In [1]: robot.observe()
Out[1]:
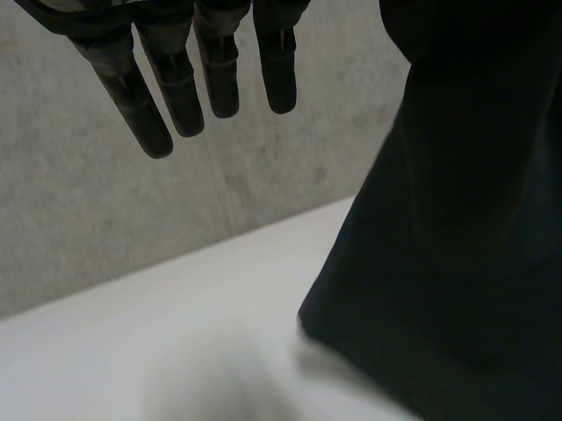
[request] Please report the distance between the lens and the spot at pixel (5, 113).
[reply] 20.5 inches
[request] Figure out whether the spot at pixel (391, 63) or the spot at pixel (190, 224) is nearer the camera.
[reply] the spot at pixel (190, 224)
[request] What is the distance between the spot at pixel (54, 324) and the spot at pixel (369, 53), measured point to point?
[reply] 30.1 inches
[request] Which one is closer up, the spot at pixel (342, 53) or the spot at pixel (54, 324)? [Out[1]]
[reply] the spot at pixel (54, 324)
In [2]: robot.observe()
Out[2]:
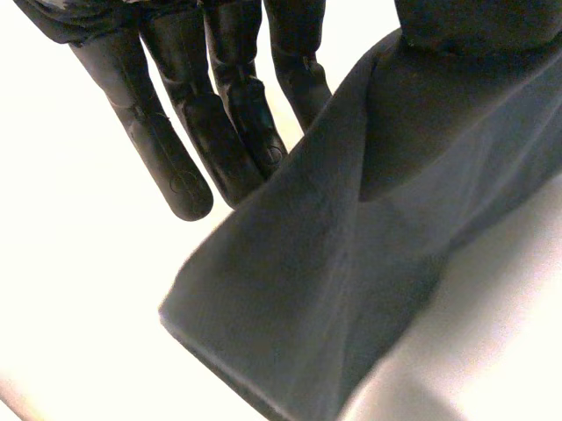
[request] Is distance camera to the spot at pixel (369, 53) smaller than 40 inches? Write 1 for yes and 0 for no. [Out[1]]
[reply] 1
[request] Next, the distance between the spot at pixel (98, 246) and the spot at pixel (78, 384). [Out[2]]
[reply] 8.6 inches
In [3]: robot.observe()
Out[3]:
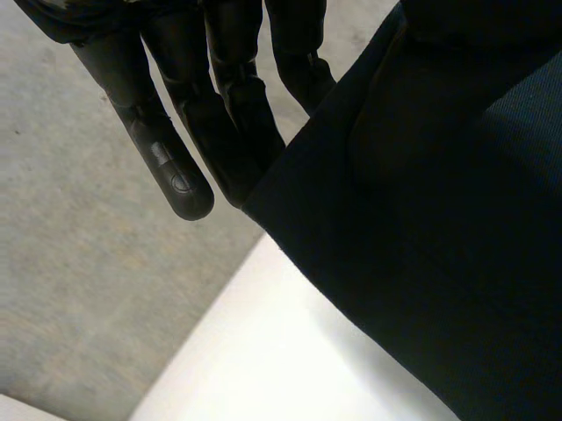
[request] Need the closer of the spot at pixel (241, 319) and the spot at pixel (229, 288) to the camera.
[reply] the spot at pixel (241, 319)
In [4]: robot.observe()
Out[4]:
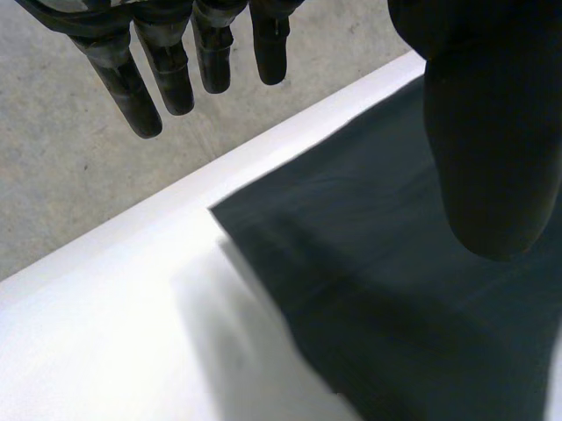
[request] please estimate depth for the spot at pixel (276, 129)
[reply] 27.6 inches
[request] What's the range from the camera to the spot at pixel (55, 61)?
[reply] 21.5 inches
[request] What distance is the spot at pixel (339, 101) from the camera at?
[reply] 27.2 inches
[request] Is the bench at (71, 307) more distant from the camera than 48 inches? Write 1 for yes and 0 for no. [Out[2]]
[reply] 0
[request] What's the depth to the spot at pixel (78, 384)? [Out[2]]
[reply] 21.2 inches
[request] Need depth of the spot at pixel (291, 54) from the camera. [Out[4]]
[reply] 28.3 inches
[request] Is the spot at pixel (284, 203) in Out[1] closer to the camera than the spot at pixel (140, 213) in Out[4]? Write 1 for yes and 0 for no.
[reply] 0
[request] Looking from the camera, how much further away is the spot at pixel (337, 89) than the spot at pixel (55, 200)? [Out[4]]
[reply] 7.7 inches
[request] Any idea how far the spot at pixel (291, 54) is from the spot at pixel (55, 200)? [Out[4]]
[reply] 20.9 inches
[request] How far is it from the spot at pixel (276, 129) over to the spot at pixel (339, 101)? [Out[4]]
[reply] 5.5 inches
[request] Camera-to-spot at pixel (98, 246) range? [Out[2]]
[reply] 21.3 inches
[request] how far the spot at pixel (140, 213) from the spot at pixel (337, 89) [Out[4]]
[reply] 20.0 inches
